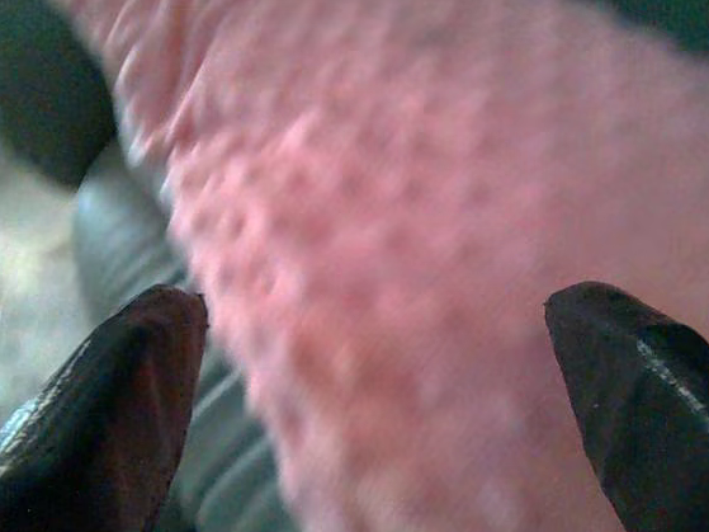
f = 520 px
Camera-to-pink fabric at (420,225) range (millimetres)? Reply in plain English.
The pink fabric at (420,225) sits about 129 millimetres away.
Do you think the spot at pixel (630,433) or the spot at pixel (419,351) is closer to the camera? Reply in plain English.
The spot at pixel (630,433).
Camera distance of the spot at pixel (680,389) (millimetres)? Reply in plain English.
Around 65 millimetres.
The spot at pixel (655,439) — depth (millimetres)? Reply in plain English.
It's 70 millimetres away.
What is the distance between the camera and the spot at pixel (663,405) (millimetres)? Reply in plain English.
Close to 68 millimetres.
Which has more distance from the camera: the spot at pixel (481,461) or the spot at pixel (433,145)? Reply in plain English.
Looks like the spot at pixel (433,145).
